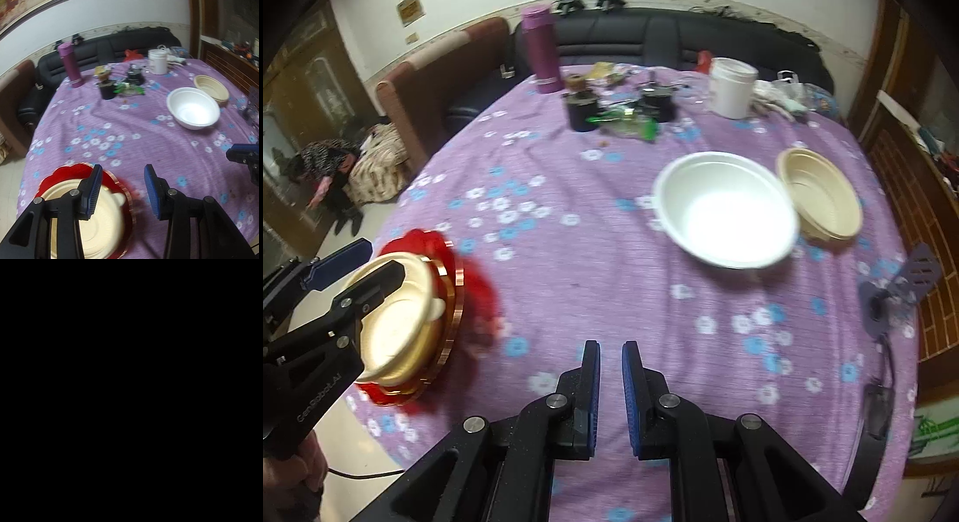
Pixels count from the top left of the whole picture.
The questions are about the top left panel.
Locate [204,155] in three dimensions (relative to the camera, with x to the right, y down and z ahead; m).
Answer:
(0.184, 0.062, 0.267)

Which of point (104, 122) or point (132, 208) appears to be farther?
point (104, 122)

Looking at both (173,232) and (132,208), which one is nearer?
(173,232)

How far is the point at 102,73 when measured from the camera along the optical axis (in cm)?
40.9

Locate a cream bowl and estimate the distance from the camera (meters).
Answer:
(101,220), 0.160 meters

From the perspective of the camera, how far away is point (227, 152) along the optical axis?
0.136m

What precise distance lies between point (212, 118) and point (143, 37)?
56.86 inches

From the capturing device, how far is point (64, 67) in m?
1.257

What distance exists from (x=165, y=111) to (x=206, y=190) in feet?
0.834

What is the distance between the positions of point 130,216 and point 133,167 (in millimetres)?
121

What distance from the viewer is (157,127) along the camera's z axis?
335mm

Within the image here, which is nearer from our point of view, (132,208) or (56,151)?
(132,208)

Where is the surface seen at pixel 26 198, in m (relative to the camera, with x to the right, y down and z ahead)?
(-0.264, 0.176, 0.207)

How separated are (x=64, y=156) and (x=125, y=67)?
53.0 centimetres

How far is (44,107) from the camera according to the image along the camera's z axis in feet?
3.686

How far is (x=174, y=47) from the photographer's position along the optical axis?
1111 millimetres

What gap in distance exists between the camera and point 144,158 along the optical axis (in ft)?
0.925

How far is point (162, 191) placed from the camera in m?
0.076

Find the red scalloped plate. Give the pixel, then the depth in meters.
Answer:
(66, 173), 0.222 meters
